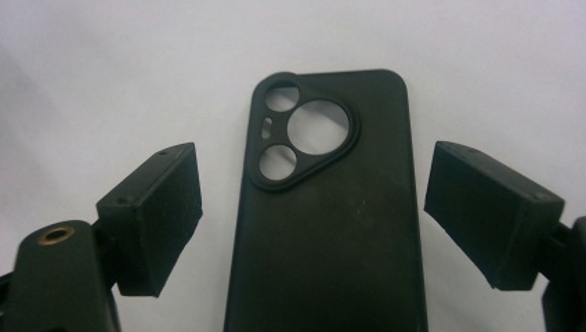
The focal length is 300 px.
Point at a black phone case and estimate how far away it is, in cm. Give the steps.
Location: (326, 275)
Endpoints: (241, 201), (415, 201)
Size in the image = 415 - 241 = 174 px
Actual size ≈ 7.4 cm
Depth = focal length · actual size / size in the image = 300 · 7.4 / 174 = 12.8 cm
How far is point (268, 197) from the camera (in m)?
0.133
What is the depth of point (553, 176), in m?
0.126
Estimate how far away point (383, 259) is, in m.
0.116
